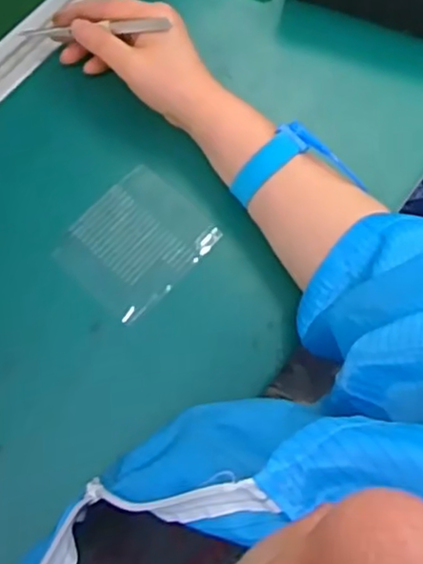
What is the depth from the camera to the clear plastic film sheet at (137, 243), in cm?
51.4
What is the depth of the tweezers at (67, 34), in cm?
52.0
